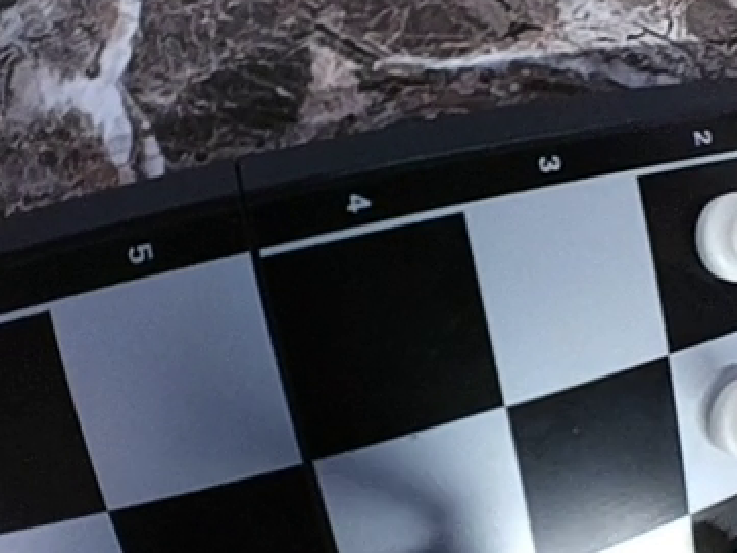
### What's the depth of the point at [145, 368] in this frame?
roughly 0.100 m

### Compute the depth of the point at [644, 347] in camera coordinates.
roughly 0.113 m

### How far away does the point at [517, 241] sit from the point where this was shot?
roughly 0.109 m

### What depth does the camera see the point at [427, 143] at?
roughly 0.106 m

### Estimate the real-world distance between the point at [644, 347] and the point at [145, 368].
roughly 0.081 m

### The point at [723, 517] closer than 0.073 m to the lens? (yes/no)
no

